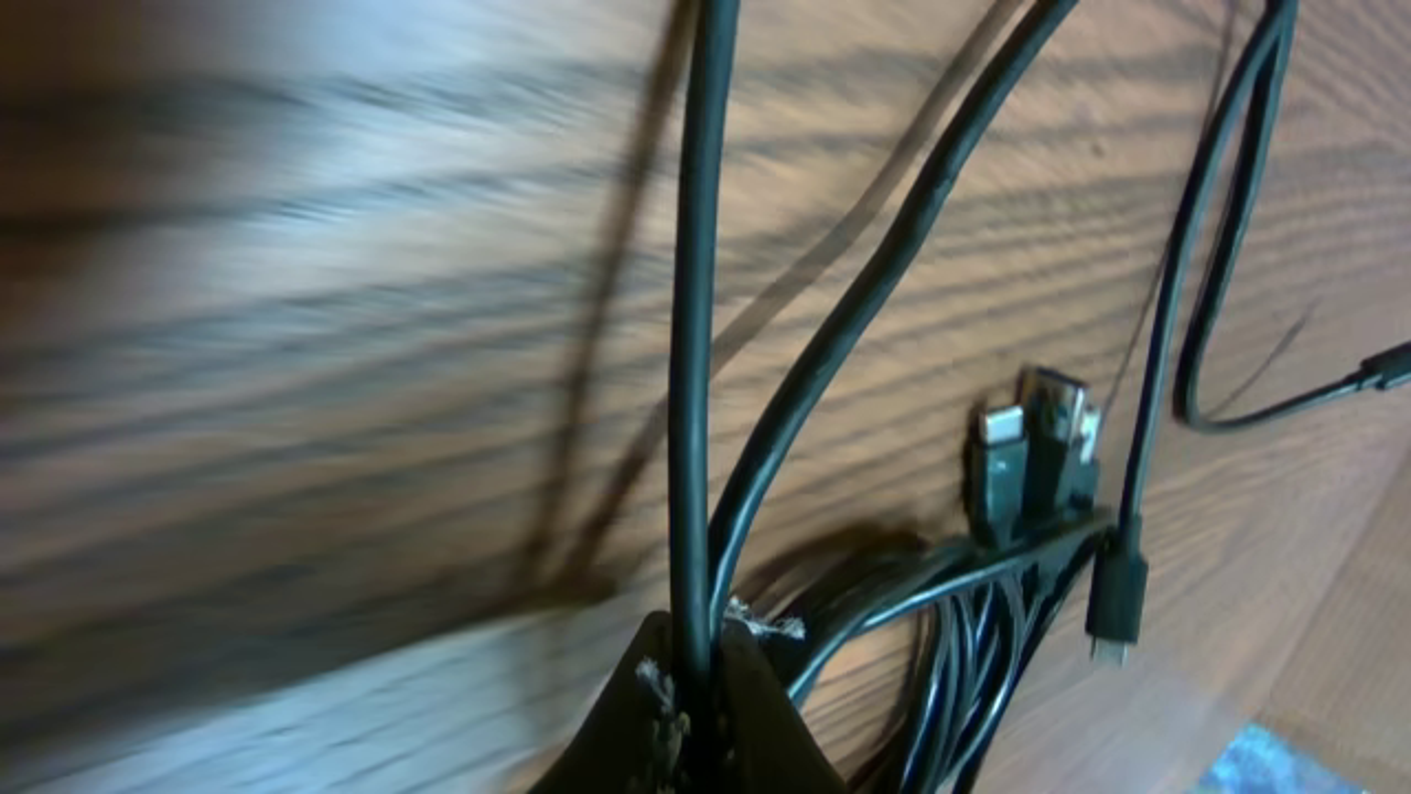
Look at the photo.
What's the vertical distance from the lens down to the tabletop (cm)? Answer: ~7.0cm.
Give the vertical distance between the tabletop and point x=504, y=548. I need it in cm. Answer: ~0.0cm.
